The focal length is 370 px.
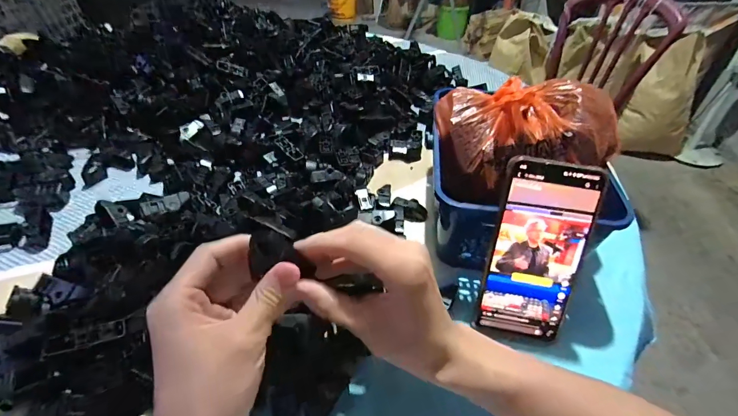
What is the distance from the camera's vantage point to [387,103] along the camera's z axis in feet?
1.971

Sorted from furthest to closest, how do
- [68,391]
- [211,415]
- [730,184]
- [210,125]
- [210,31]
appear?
1. [730,184]
2. [210,31]
3. [210,125]
4. [68,391]
5. [211,415]

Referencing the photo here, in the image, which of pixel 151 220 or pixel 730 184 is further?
pixel 730 184

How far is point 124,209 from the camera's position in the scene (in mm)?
390

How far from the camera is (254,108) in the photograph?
579mm

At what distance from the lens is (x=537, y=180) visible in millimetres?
295

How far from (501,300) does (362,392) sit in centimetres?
14.3

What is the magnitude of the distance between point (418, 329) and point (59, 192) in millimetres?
458

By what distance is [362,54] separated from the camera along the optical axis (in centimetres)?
67.8

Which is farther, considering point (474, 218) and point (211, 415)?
point (474, 218)

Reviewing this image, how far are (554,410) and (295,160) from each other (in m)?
0.379

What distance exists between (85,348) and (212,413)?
0.481 ft

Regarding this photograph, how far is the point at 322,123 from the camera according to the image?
22.10 inches

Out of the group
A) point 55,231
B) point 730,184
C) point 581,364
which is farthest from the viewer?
point 730,184

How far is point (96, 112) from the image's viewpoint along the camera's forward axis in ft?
1.793

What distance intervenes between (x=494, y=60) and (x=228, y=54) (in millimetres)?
1836

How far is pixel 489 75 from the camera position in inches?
35.77

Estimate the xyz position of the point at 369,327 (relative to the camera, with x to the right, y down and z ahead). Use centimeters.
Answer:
(0.1, 7.6, 23.6)

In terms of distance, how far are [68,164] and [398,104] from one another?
1.555 ft

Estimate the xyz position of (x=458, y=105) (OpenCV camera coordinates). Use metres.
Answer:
(0.098, -0.112, 0.398)

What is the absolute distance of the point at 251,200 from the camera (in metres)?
0.379

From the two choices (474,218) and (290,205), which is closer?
(474,218)

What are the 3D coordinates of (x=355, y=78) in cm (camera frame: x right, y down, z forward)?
(-2.2, -22.6, 63.4)
